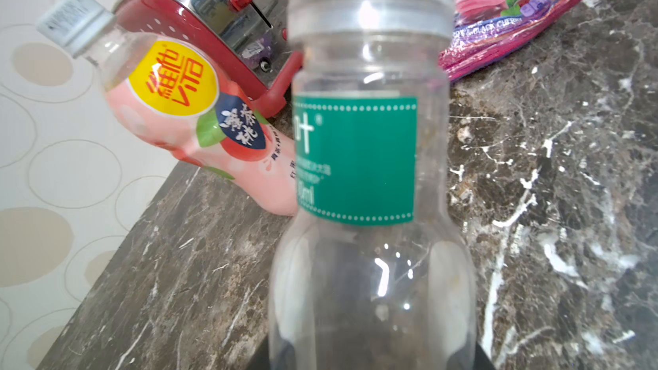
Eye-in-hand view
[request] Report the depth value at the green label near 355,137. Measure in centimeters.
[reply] 5.6 centimeters
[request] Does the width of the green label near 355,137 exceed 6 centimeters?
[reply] Nope
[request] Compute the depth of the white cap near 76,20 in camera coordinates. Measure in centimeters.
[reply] 13.8 centimeters
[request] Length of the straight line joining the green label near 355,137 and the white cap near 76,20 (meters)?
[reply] 0.182 meters
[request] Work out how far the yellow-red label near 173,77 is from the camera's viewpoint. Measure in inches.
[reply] 6.3 inches
